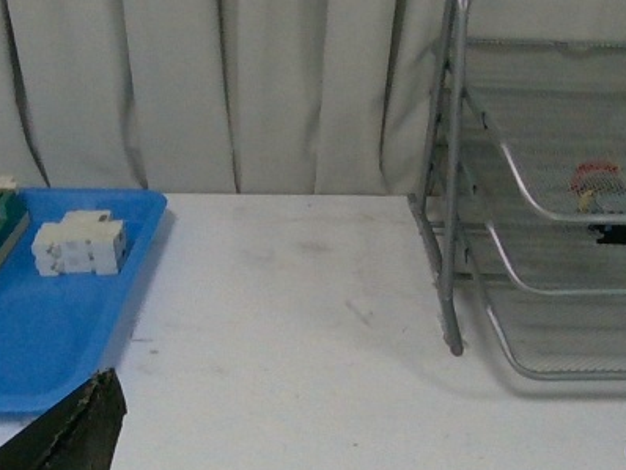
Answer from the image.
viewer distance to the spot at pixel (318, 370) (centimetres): 48.6
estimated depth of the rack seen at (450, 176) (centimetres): 51.3
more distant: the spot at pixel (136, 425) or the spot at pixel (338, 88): spot at pixel (338, 88)
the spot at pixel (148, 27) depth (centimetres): 62.5
